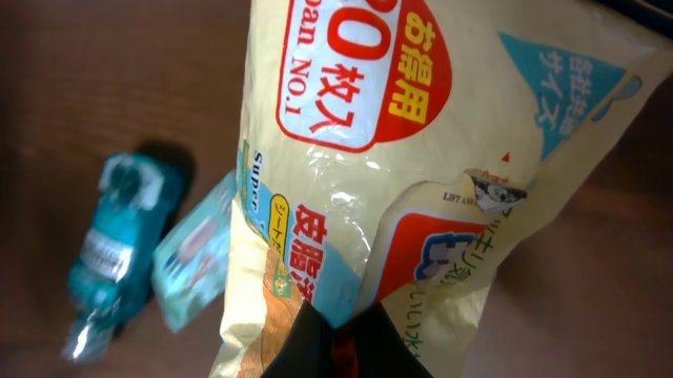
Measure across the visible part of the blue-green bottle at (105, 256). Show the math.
Actual size ≈ 5.9 cm
Edge pixels: (82, 249), (149, 271)
Size in the image = √((149 − 82)² + (271 − 249)²) = 71 px
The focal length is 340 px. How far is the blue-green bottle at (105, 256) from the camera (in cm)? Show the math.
Distance = focal length × actual size ÷ size in the image = 340 × 5.9 ÷ 71 = 28.3 cm
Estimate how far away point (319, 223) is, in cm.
7.0
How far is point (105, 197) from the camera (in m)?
0.283
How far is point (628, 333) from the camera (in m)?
0.205
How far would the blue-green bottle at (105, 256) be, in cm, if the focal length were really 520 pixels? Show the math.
Distance = focal length × actual size ÷ size in the image = 520 × 5.9 ÷ 71 = 43.2 cm
